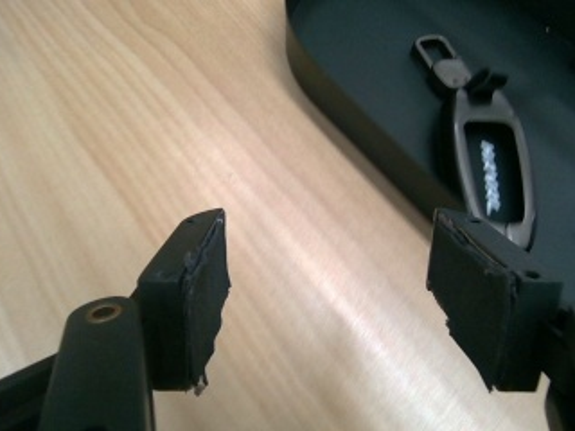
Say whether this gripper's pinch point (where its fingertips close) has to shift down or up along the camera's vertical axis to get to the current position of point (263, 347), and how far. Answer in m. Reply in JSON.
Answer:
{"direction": "down", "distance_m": 0.049}

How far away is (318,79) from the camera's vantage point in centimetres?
19.9

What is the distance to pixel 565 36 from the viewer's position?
0.231 metres

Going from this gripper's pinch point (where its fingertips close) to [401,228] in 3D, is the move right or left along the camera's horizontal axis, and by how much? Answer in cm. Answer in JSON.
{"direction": "right", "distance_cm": 4.3}

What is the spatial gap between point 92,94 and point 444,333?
0.217m

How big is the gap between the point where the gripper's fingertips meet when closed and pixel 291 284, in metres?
0.068

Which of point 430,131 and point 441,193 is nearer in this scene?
point 441,193

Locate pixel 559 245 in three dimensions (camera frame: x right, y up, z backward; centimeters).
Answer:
(12.9, -1.4, -18.1)

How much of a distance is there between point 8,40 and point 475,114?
0.877 ft

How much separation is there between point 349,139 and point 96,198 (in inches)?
5.13

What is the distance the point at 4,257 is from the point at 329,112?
170 millimetres

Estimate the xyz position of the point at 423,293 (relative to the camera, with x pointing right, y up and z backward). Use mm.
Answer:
(61, -35, -173)

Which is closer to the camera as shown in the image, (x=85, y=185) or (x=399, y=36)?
(x=85, y=185)

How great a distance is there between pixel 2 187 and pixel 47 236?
0.038 m

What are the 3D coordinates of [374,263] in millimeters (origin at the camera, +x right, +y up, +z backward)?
(40, -22, -178)

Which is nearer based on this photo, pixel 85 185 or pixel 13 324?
pixel 13 324

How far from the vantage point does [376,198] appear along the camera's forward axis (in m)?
0.192

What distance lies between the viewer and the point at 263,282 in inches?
6.88

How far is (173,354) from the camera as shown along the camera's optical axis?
71 mm

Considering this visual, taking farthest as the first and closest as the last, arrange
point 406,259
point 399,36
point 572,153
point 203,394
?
1. point 399,36
2. point 572,153
3. point 406,259
4. point 203,394

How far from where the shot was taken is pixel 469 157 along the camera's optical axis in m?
0.183

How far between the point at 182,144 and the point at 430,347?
15.3cm

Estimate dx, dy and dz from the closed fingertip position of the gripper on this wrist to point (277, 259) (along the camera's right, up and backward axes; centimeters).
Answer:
(-1.6, -1.4, -6.7)

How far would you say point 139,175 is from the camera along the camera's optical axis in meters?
0.197

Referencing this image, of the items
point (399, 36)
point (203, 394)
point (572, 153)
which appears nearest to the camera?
point (203, 394)

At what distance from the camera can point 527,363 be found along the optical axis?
2.75 inches

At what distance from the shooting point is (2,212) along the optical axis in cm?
18.8
